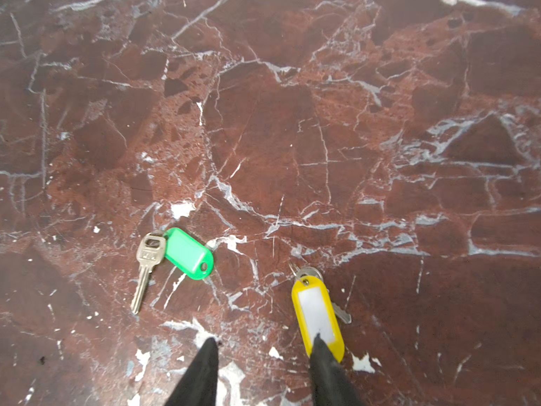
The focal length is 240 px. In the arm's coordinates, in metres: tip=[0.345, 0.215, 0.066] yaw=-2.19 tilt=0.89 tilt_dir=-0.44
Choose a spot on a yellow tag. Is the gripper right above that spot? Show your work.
Yellow tag: pixel (317, 322)
Going straight down, the gripper lands at: (278, 339)
Offset right in the picture ≈ 0.024 m
Offset up in the picture ≈ 0.009 m
Picture right, in the arm's axes = (cos(yaw), sin(yaw)) = (cos(-2.19), sin(-2.19)) = (-0.580, -0.814)
Picture up, in the arm's axes = (-sin(yaw), cos(yaw)) = (0.814, -0.580)
Move = offset right * picture right + offset up * picture up = 0.024 * (-0.580, -0.814) + 0.009 * (0.814, -0.580) = (-0.007, -0.025) m
Target = tip + move = (0.345, 0.215) + (-0.007, -0.025) = (0.338, 0.190) m
Length of the move = sqrt((-0.007)^2 + (-0.025)^2) = 0.026 m
Lined up (within 0.02 m)? 0.026 >= 0.02, so no
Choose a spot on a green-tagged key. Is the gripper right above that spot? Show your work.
Green-tagged key: pixel (188, 254)
Going straight down, the gripper lands at: (278, 339)
Offset right in the picture ≈ -0.063 m
Offset up in the picture ≈ 0.052 m
Picture right, in the arm's axes = (cos(yaw), sin(yaw)) = (cos(-2.19), sin(-2.19)) = (-0.580, -0.814)
Picture up, in the arm's axes = (-sin(yaw), cos(yaw)) = (0.814, -0.580)
Move = offset right * picture right + offset up * picture up = -0.063 * (-0.580, -0.814) + 0.052 * (0.814, -0.580) = (0.079, 0.021) m
Target = tip + move = (0.345, 0.215) + (0.079, 0.021) = (0.424, 0.236) m
Length of the move = sqrt(0.079^2 + 0.021^2) = 0.082 m
Lined up (within 0.02 m)? 0.082 >= 0.02, so no
